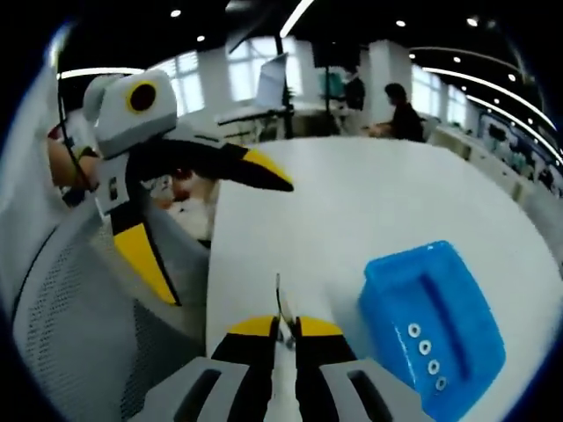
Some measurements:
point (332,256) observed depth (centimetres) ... 21.9
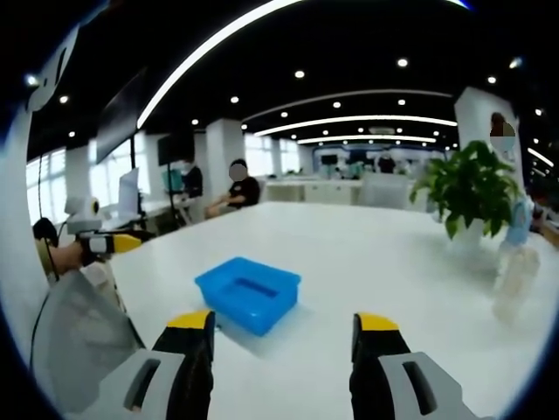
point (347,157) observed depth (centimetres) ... 489.9
